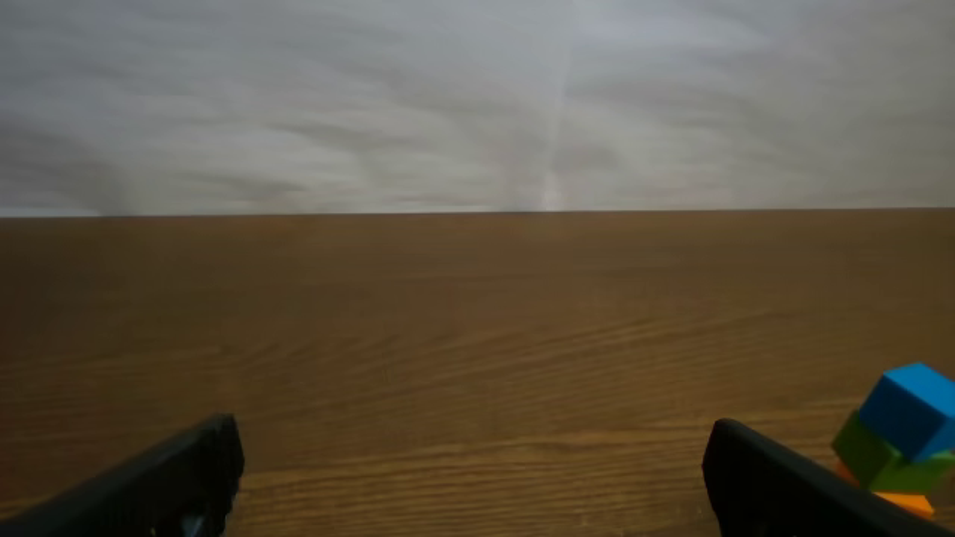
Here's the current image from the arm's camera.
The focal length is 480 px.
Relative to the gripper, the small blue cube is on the right.
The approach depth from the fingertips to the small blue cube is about 11 cm.
